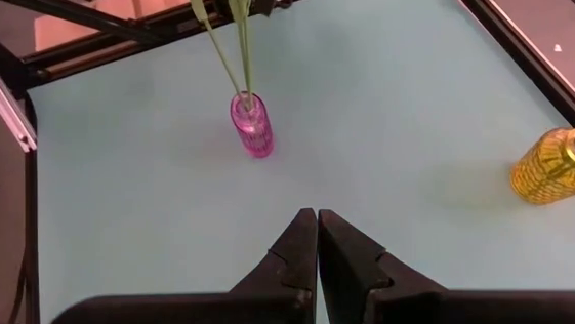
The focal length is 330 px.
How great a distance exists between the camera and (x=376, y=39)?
21.15 inches

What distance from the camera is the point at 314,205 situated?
1.413ft

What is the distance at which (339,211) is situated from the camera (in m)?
0.424

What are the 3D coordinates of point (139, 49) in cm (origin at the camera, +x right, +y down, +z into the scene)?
(-25.1, -19.1, 56.9)

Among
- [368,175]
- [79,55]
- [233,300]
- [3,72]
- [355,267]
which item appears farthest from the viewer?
[79,55]

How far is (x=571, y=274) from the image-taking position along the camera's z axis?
0.368 meters

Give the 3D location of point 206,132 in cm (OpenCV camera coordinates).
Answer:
(-11.9, -4.3, 49.3)

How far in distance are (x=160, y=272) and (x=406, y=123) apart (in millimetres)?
382

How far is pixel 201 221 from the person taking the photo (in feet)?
1.428

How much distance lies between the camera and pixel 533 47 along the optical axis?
1.599 ft

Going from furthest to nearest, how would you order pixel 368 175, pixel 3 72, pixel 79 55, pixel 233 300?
pixel 79 55
pixel 3 72
pixel 368 175
pixel 233 300

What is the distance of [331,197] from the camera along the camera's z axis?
43.4 cm

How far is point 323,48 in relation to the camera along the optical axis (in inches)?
21.22

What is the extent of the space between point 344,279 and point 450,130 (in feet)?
1.461

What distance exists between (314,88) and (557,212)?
0.354 meters

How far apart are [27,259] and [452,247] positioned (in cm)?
54.0

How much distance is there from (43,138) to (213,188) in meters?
0.292

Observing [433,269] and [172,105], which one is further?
[172,105]

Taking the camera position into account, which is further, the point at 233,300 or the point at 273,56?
the point at 273,56

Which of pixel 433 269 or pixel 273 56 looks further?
pixel 273 56

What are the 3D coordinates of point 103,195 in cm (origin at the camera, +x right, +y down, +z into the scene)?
(-25.7, 4.7, 46.5)

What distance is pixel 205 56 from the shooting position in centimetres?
55.6

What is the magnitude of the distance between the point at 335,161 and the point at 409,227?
0.126m
